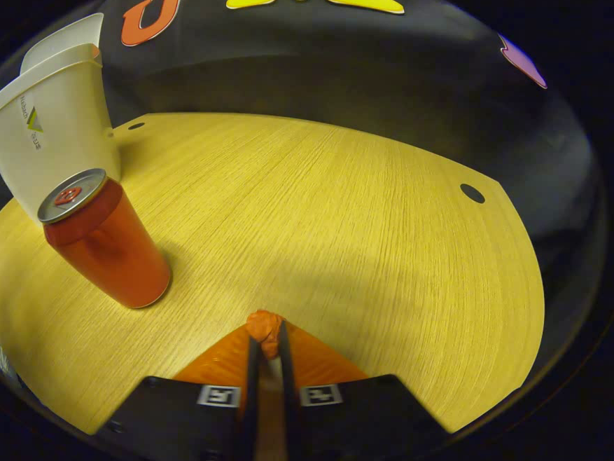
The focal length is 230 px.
In the actual world, the spot at x=221, y=251 is how far from the spot at x=260, y=227?
[a] 23.4 centimeters
[b] 7.9 centimeters
[c] 13.6 centimeters
[d] 4.6 centimeters
-> [d]
If you measured from the camera, would the spot at x=439, y=128 or the spot at x=260, y=227 be closer?
[a] the spot at x=260, y=227
[b] the spot at x=439, y=128
-> [a]
From the camera's viewpoint, is the spot at x=296, y=101 closer in than the spot at x=221, y=251?
[a] No
[b] Yes
-> [a]
Length of the straight line joining the spot at x=439, y=128 and the spot at x=296, y=101?
[a] 16.9 centimeters
[b] 9.2 centimeters
[c] 31.2 centimeters
-> [c]
Okay, the spot at x=246, y=356 versus the spot at x=363, y=204: which one's closer to the camera?
[a] the spot at x=363, y=204
[b] the spot at x=246, y=356
-> [b]
Please determine how far apart the spot at x=246, y=356 and the spot at x=363, y=204 are.
[a] 20.9 centimeters
[b] 11.3 centimeters
[c] 71.9 centimeters
[d] 38.8 centimeters
-> [a]
